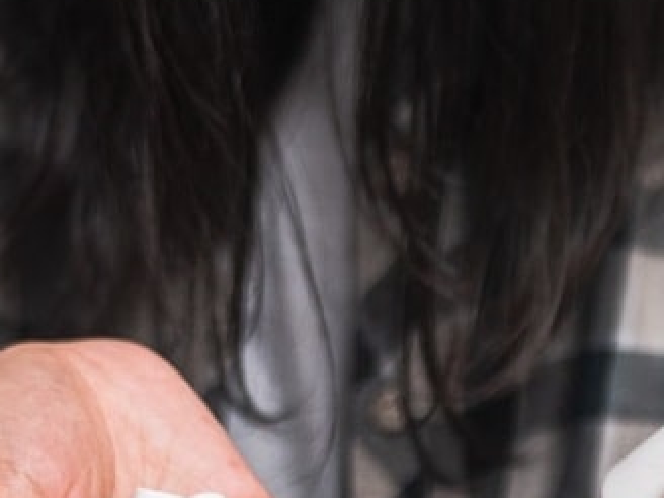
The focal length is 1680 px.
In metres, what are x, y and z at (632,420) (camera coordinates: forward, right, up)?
(0.78, 0.14, -0.08)

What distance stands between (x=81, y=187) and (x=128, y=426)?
0.17 m

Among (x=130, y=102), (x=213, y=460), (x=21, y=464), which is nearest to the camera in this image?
(x=21, y=464)

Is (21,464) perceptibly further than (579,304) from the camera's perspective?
No

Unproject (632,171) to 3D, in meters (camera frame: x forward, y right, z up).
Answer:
(0.75, 0.13, 0.03)

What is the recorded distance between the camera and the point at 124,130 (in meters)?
0.71

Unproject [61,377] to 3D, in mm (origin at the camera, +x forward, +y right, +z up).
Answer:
(569, -92, -44)

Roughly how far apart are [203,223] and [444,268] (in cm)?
11

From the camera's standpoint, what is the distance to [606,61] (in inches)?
28.2

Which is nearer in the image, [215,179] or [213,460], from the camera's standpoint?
[213,460]

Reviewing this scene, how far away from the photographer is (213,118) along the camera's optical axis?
27.1 inches

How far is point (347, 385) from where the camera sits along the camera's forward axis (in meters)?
0.78

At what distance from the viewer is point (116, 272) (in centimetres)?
74

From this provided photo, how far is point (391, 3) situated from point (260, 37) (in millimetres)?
64

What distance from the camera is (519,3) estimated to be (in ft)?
2.32

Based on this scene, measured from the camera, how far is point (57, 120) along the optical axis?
2.45ft

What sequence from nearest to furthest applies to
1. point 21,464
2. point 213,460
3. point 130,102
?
point 21,464 < point 213,460 < point 130,102

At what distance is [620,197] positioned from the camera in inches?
29.0

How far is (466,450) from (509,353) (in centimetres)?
7

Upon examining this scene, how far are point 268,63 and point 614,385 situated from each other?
22 cm

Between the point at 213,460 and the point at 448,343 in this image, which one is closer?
the point at 213,460

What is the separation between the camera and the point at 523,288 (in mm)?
721

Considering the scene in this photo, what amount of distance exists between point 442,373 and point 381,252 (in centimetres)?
7
